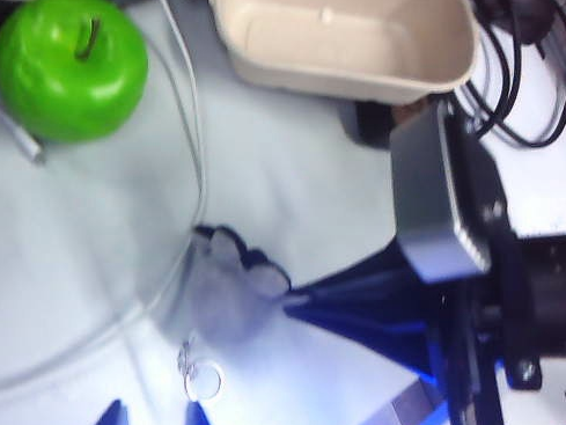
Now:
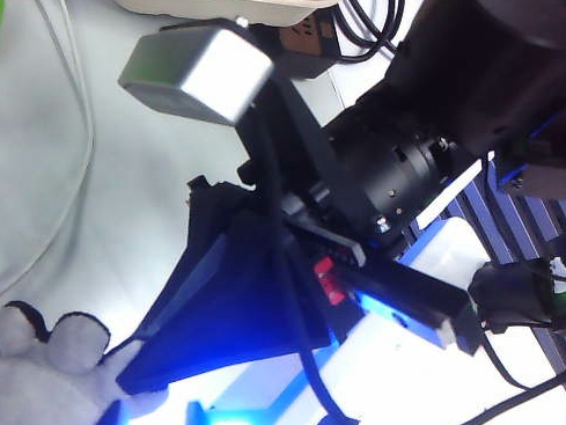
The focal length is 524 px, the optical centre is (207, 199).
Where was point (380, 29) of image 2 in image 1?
[492, 108]
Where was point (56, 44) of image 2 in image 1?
[180, 112]
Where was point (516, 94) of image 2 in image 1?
moved
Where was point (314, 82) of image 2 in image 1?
hidden
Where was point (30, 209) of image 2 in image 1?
[144, 261]
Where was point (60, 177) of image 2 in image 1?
[173, 234]
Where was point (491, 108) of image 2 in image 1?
moved
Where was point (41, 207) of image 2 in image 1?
[153, 261]
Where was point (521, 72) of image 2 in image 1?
moved
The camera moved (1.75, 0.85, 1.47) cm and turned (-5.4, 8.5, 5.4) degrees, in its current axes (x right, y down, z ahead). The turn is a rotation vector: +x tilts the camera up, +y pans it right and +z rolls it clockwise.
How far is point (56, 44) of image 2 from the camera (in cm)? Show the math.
Same point in image 1: (180, 112)
Lens distortion: small
Without the rotation = (180, 112) rotated by (5.4, -8.5, -5.4) degrees = (89, 65)
Disparity in x = 89 - 56 = 33 px
Pixels from centre = 89 - 207 = -118 px
Depth = (focal length * move right - pixels from centre * move ahead) / disparity = (524 * 1.75 - (-118) * 1.47) / 33 = (917 - (-173.46)) / 33 = 1090.46 / 33 = 33.0 cm
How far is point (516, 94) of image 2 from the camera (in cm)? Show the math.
Same point in image 1: it moved, so can't triangulate
Estimated depth ~ 17.5 cm
